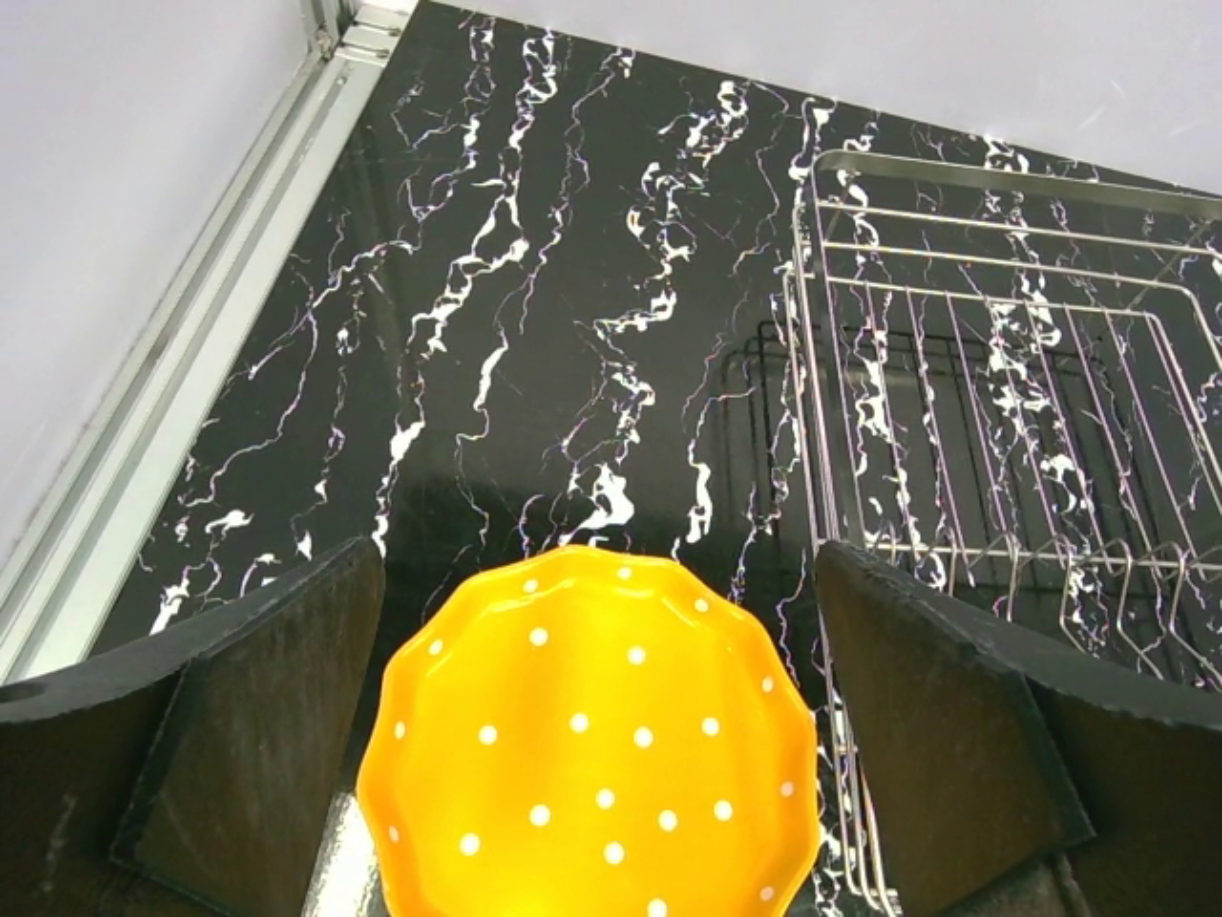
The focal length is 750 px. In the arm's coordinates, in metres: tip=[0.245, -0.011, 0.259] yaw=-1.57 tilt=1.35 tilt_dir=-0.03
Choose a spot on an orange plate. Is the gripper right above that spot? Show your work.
Orange plate: at (592, 746)
Spot straight below the gripper: (545, 724)
Gap right in the picture ≈ 0.021 m
Gap up in the picture ≈ -0.008 m
Picture right, in the arm's axes = (cos(yaw), sin(yaw)) = (cos(-1.57), sin(-1.57)) = (0.001, -1.000)
Picture up, in the arm's axes = (-sin(yaw), cos(yaw)) = (1.000, 0.001)
Move = gap right * picture right + gap up * picture up = 0.021 * (0.001, -1.000) + (-0.008) * (1.000, 0.001) = (-0.008, -0.021) m
New position = tip + move = (0.245, -0.011) + (-0.008, -0.021) = (0.237, -0.032) m
Length of the move = sqrt((-0.008)^2 + (-0.021)^2) = 0.022 m
Lined up (within 0.02 m)? 0.022 >= 0.02, so no
